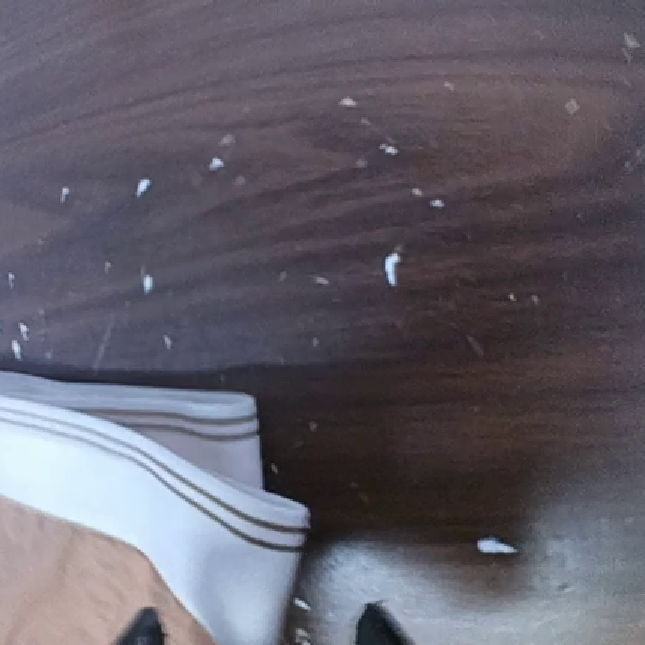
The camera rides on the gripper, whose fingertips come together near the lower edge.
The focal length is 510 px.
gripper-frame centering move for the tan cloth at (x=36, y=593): left: 73 millimeters, down: 43 millimeters
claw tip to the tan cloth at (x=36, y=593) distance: 94 millimeters
